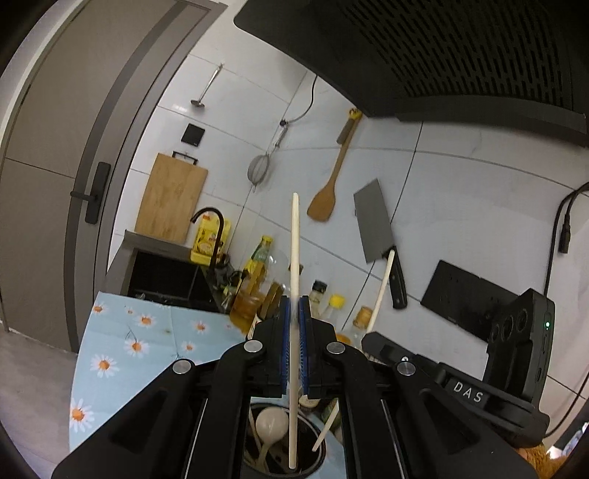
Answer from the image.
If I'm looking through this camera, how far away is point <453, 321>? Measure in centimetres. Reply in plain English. In this image, the depth of point <453, 321> is roughly 29.9 centimetres.
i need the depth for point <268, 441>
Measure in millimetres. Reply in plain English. Point <268, 441> appears at a camera distance of 186 millimetres.
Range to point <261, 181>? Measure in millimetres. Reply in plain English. The distance between the lens and point <261, 181> is 940 millimetres.
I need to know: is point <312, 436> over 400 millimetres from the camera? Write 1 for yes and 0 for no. 0
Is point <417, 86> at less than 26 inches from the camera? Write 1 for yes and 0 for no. 1
